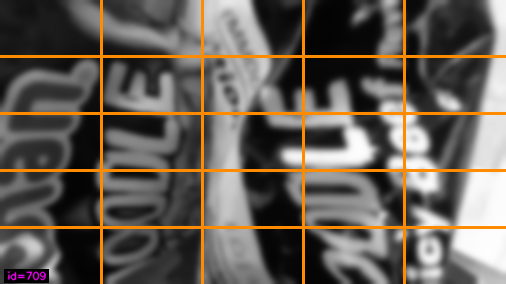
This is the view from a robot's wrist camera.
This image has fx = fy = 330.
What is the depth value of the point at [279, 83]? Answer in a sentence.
The estimated depth of the point at [279, 83] from the camera is 0.056 metres.

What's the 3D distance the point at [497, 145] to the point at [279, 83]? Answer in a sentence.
A string stretched from the point at [497, 145] to the point at [279, 83] would measure 0.118 metres.

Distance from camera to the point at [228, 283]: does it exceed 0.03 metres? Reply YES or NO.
YES

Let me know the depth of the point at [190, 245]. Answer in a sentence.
The distance between the lens and the point at [190, 245] is 0.075 metres.

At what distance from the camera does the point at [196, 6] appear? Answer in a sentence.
The distance from the camera to the point at [196, 6] is 0.150 metres.

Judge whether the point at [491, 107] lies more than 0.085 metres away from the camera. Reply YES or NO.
YES

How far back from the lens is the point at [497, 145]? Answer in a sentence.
Along the camera's viewing axis, the point at [497, 145] is 0.127 metres out.

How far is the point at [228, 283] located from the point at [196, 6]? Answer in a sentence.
Measured in 3D, the distance from the point at [228, 283] to the point at [196, 6] is 0.126 metres.

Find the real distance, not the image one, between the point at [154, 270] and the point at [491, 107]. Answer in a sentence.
The distance separating the point at [154, 270] and the point at [491, 107] is roughly 0.135 metres.

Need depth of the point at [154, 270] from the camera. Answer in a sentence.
The camera's distance to the point at [154, 270] comes out to 0.063 metres.

